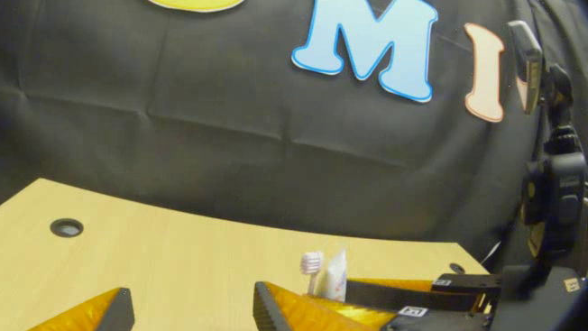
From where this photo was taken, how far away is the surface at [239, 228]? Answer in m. approx. 0.608 m
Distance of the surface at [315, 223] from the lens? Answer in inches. approx. 28.7 in
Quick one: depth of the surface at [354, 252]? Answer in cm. approx. 64.8 cm
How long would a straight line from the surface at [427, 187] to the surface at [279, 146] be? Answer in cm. approx. 47.0 cm
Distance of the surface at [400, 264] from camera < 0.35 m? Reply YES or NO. NO
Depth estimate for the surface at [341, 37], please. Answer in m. approx. 0.624 m
